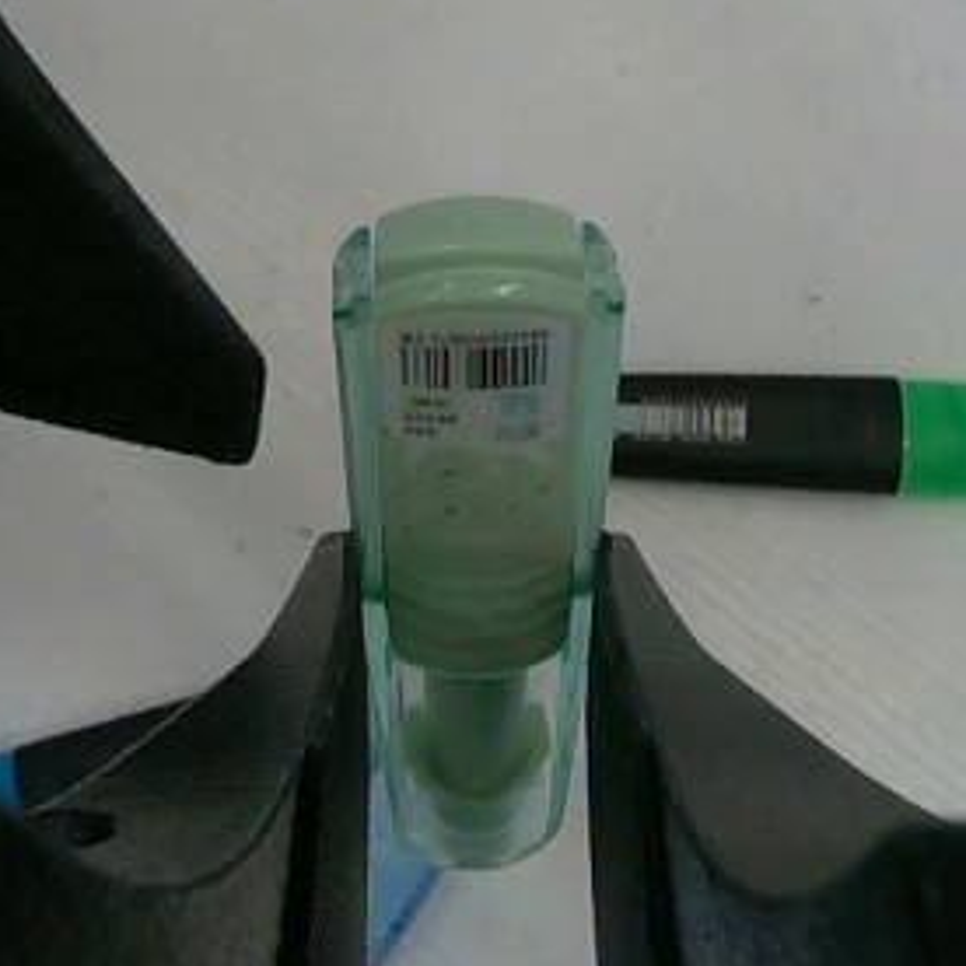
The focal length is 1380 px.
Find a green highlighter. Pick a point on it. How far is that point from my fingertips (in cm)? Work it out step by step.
Where the fingertips would meet: pixel (487, 544), depth ≈ 14.9 cm
Green highlighter: pixel (477, 306), depth ≈ 11.8 cm
Ahead = object depth - fingertip depth = 11.8 - 14.9 = -3.1 cm
Right of the fingertips ≈ -0.1 cm
Down from the fingertips ≈ -2.4 cm
Straight-line distance = √(ahead² + right² + down²) = √((-3.1)² + (-0.1)² + (-2.4)²) = 3.9 cm
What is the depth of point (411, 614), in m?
0.14
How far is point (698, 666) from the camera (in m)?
0.11
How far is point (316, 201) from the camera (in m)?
0.35
